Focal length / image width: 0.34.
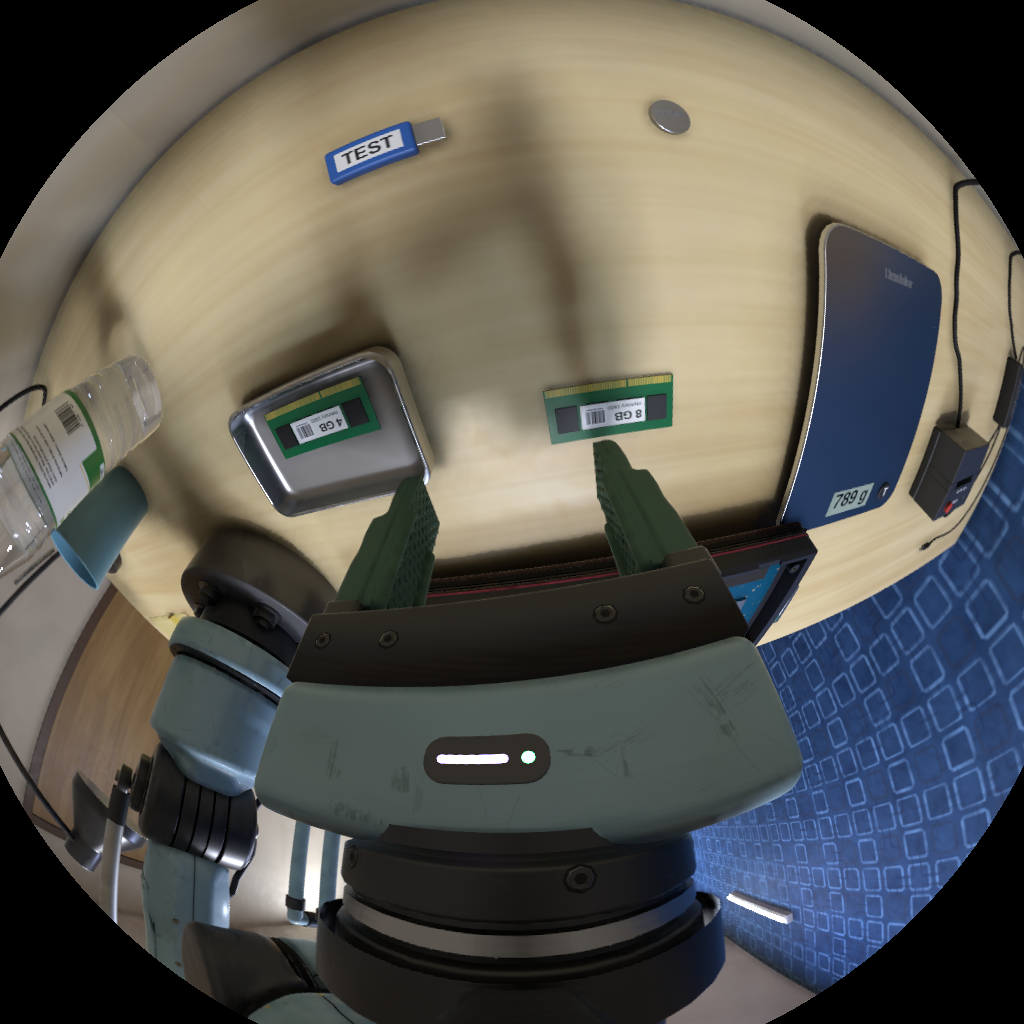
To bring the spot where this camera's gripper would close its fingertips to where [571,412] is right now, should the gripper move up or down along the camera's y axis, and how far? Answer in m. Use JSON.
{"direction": "up", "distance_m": 0.037}

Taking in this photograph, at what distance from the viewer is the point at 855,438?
0.489 ft

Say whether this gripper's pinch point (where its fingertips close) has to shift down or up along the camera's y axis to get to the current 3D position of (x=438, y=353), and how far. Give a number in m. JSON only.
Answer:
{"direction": "up", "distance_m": 0.062}

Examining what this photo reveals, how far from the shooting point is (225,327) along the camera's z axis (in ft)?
0.400

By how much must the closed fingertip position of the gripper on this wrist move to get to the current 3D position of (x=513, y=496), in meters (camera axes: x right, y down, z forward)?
(0.001, 0.003, 0.047)

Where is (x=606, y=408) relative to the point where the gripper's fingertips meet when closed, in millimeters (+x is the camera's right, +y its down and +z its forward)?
(47, -39, 9)

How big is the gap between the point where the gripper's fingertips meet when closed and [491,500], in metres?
0.050

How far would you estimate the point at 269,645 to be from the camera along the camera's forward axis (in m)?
0.197

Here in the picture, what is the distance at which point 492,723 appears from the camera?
46 mm

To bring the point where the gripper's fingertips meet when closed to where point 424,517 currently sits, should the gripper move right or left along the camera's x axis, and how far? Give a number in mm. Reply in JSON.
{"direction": "left", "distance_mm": 37}

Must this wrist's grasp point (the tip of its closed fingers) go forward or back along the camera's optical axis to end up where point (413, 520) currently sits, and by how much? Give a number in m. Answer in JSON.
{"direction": "back", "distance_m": 0.029}

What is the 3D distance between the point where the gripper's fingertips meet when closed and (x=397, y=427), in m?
0.068

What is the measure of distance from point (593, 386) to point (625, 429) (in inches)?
1.20

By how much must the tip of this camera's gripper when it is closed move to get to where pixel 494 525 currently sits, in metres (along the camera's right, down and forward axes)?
(-0.010, 0.020, 0.060)

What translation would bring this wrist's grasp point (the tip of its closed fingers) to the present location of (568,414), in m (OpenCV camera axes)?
(0.028, -0.036, 0.011)

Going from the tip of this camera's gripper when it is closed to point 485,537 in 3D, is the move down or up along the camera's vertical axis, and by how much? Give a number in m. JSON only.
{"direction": "down", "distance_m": 0.028}

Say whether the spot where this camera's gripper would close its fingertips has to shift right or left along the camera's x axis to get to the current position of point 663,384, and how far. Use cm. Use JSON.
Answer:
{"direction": "right", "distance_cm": 7.7}

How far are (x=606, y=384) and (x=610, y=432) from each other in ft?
0.088

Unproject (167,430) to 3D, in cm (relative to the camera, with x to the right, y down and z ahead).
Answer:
(-24.7, -5.8, 15.3)

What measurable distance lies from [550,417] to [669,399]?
0.209 feet
